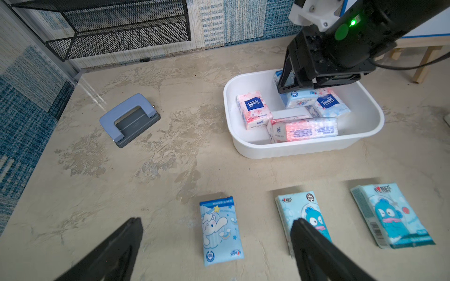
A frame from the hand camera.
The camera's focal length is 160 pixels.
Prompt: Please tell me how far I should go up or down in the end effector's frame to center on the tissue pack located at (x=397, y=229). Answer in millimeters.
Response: 96 millimeters down.

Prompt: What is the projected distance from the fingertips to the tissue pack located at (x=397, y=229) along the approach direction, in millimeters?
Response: Roughly 62 millimeters.

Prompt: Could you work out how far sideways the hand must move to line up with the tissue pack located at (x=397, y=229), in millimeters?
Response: 221 millimeters right.

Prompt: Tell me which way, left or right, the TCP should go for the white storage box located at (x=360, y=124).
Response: Right.

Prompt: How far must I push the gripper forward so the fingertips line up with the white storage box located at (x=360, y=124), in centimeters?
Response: Roughly 19.1 centimeters.

